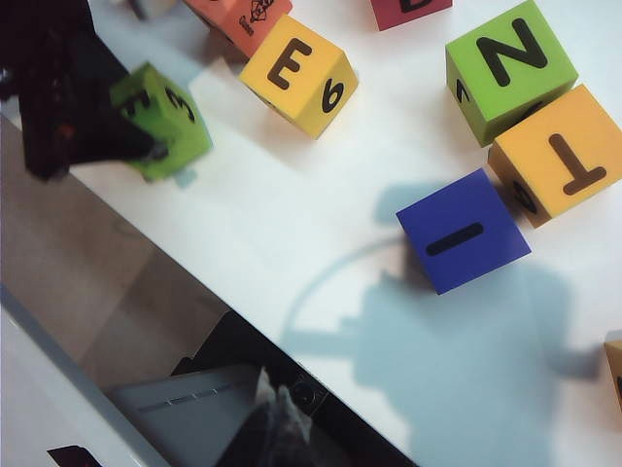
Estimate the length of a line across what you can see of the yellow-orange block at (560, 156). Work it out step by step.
Real size: about 5.0 cm
Edge pixels: (533, 114), (586, 197)
Size in pixels = sqrt((586 - 533)^2 + (197 - 114)^2) = 98 px
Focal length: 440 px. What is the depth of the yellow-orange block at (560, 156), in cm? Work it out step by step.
Distance from the camera = focal length * real size / size in pixels = 440 * 5.0 / 98 = 22.4 cm
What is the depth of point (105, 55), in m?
0.291
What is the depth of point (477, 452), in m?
0.266
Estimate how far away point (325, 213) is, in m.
0.310
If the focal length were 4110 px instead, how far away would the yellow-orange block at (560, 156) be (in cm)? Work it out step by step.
Distance from the camera = focal length * real size / size in pixels = 4110 * 5.0 / 98 = 209.7 cm
